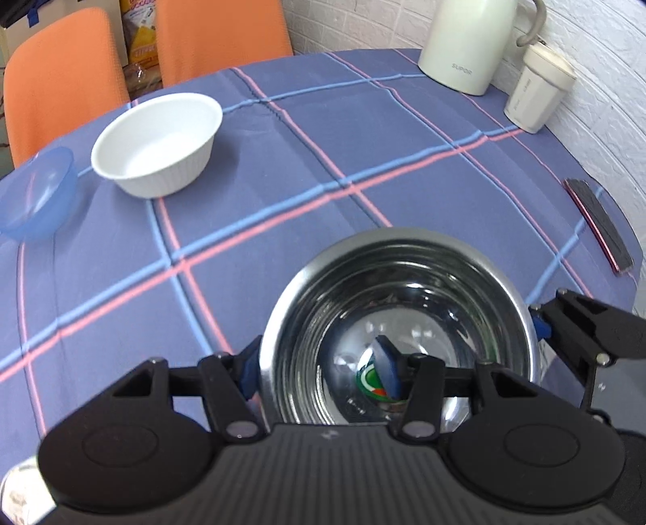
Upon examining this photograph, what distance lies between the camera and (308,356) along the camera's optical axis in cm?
14.4

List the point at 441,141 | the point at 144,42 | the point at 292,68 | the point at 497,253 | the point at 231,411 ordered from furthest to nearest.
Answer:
the point at 144,42, the point at 292,68, the point at 441,141, the point at 497,253, the point at 231,411

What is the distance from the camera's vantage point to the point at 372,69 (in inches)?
15.19

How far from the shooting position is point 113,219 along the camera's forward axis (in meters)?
0.198

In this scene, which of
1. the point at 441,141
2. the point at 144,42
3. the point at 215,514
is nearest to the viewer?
the point at 215,514

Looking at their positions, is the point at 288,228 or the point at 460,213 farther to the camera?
the point at 460,213

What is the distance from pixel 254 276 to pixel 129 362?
10.3cm

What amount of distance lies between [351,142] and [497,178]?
0.167m

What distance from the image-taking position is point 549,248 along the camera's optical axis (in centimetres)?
25.3

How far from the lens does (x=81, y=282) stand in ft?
0.550

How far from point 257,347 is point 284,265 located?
3.32 inches

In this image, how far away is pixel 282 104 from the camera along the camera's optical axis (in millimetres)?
300

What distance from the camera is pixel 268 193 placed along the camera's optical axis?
23.0cm

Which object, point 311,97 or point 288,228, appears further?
point 311,97

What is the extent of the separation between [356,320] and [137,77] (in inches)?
41.32

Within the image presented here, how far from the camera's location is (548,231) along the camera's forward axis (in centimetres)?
26.4

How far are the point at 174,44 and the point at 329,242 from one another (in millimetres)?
745

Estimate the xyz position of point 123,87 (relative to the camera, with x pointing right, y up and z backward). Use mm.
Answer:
(-503, 433, -488)

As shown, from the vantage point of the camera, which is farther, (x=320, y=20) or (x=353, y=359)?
(x=320, y=20)

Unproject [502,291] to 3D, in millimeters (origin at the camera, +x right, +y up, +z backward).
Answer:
(87, -12, -138)

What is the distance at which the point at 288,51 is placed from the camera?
0.709 meters

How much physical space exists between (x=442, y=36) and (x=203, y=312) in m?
0.495

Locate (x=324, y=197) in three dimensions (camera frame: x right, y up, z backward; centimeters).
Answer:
(-0.8, 5.7, -23.6)
